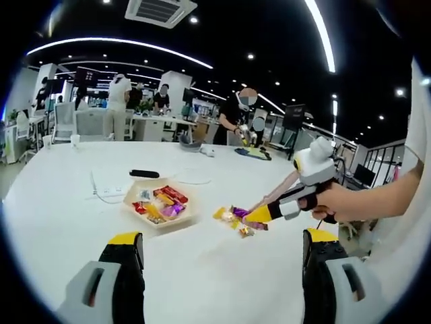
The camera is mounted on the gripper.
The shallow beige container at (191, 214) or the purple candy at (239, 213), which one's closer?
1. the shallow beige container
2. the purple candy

2

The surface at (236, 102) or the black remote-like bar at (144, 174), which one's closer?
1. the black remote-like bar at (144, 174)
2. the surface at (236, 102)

1

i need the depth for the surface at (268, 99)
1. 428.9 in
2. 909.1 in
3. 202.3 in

3

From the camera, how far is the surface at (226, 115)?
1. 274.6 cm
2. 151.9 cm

2

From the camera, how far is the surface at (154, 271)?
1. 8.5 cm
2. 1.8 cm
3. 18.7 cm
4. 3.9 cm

3

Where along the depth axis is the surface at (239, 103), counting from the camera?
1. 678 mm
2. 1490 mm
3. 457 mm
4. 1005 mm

2

